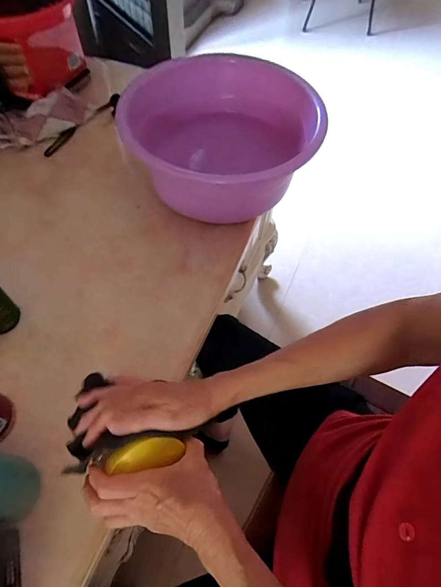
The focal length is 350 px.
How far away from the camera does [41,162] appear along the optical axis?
774 millimetres

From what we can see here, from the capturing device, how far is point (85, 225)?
0.68 metres

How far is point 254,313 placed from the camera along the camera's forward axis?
4.054ft

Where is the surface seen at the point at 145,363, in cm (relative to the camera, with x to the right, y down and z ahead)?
(-11.5, 11.3, 51.7)

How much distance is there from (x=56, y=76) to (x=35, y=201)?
54.5 centimetres

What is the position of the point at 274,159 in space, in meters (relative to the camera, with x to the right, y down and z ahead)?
(0.117, -0.282, 0.871)

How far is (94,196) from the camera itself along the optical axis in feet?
2.36

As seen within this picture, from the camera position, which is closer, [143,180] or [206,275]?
[206,275]

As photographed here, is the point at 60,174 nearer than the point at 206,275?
No

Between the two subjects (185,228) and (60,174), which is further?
(60,174)

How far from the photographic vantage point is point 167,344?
0.54 meters

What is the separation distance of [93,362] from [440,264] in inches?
55.90

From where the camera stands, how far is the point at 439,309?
1.147 ft

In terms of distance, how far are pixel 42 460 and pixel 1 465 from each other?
0.157ft

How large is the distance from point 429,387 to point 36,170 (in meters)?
0.79

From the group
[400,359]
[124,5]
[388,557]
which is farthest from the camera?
[124,5]

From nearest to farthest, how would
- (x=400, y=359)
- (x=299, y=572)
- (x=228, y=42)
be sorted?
1. (x=299, y=572)
2. (x=400, y=359)
3. (x=228, y=42)

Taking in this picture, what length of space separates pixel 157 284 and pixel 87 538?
386mm

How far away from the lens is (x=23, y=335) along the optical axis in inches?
21.94

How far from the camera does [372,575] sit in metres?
0.24

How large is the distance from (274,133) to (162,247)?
0.39m

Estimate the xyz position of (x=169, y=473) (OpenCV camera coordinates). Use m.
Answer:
(-0.048, 0.169, 0.299)

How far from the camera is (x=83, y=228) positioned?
0.68 m
